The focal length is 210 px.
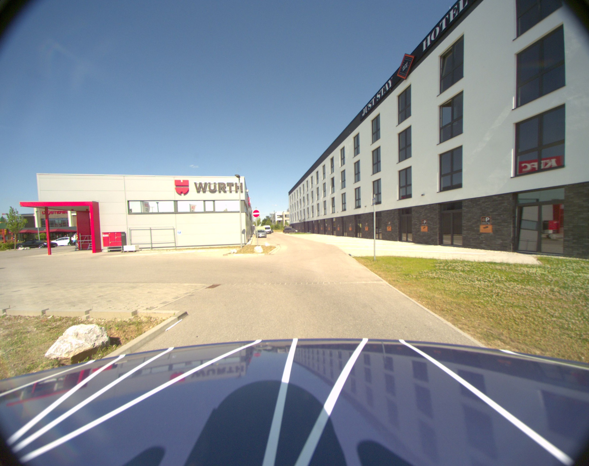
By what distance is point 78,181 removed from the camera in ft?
57.4

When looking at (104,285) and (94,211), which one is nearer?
(104,285)

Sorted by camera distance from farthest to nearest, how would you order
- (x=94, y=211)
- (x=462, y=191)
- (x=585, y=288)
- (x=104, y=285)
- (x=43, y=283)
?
(x=94, y=211) > (x=462, y=191) > (x=43, y=283) > (x=104, y=285) > (x=585, y=288)

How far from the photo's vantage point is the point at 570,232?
8079mm

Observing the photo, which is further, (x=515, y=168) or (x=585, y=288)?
(x=515, y=168)

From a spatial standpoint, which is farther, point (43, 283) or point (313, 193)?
point (313, 193)

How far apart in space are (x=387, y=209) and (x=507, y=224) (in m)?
9.63

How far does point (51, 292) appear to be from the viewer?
702 centimetres

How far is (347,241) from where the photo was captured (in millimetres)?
21391

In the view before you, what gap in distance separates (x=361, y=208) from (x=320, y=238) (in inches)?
275

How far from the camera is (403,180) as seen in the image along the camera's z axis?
700 inches

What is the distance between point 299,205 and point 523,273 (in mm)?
53235

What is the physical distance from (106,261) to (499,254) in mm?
22643

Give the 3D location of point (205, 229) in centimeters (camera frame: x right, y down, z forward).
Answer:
(-847, -52, 1944)

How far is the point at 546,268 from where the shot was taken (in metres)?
6.97

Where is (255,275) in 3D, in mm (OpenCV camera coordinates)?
(-1578, 1582, 8107)

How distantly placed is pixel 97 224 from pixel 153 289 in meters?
16.4

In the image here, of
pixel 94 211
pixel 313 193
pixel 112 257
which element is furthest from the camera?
pixel 313 193

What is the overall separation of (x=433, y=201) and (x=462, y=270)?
8.86 meters

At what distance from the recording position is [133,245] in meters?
18.4

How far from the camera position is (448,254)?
36.3 feet

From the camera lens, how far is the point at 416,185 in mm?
15804

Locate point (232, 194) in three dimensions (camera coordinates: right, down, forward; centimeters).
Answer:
(-601, -389, 1976)
